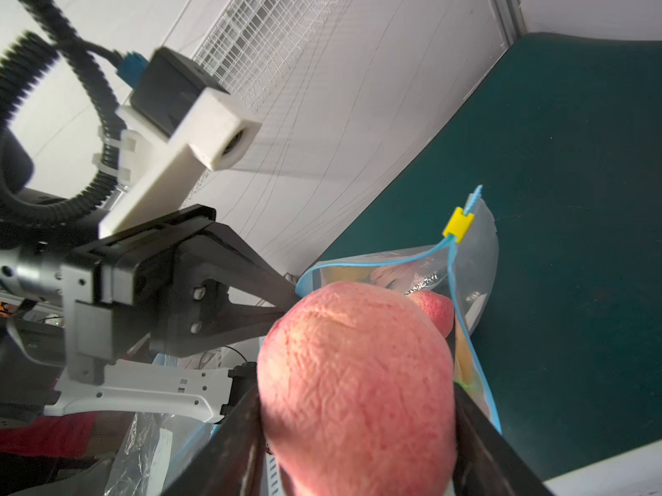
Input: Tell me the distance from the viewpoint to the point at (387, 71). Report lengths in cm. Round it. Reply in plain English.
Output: It's roughly 53 cm from the lens.
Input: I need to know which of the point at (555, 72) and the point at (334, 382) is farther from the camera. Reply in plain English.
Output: I'd go with the point at (555, 72).
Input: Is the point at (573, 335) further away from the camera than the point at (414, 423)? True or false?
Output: True.
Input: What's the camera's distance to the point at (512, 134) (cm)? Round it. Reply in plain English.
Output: I'd estimate 46 cm.
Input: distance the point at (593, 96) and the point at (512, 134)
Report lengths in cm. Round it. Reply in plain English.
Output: Around 11 cm.
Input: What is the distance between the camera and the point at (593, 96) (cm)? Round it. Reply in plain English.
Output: The camera is 39 cm from the point at (593, 96).
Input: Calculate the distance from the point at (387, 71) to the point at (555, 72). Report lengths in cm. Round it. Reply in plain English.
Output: Roughly 29 cm in a straight line.
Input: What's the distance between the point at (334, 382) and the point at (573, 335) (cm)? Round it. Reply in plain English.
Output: approx 36 cm
